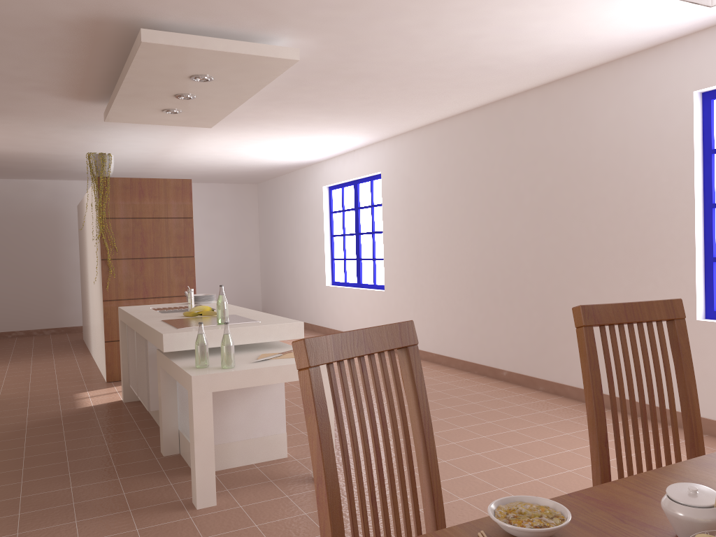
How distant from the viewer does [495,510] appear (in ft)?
3.51

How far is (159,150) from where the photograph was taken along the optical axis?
754cm

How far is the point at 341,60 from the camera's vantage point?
4.18 metres

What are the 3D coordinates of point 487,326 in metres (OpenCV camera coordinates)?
(1.20, 0.54, 5.76)

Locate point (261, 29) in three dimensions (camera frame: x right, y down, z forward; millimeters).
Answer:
(-555, -1368, 3552)

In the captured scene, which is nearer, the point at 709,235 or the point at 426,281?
the point at 709,235

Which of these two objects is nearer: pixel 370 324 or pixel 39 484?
pixel 39 484

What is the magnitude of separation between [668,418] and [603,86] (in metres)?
2.36

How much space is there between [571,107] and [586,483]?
286 cm

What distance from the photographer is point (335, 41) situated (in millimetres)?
3795

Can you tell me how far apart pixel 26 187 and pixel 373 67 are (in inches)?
303

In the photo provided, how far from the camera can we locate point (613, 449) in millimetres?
3651

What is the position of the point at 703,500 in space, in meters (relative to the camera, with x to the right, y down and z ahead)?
(0.55, 0.37, 0.99)

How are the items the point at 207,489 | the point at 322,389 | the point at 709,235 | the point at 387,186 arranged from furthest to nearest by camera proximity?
1. the point at 387,186
2. the point at 709,235
3. the point at 207,489
4. the point at 322,389

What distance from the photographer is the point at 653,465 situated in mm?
3370

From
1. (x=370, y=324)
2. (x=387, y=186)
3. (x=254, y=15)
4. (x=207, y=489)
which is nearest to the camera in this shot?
(x=207, y=489)

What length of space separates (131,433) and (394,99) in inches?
132

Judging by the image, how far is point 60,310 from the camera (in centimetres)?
1011

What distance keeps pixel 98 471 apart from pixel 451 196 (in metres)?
4.03

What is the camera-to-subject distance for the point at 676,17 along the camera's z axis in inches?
140

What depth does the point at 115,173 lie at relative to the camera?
9513 millimetres

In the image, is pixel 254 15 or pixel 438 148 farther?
pixel 438 148

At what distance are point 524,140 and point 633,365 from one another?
2032 mm
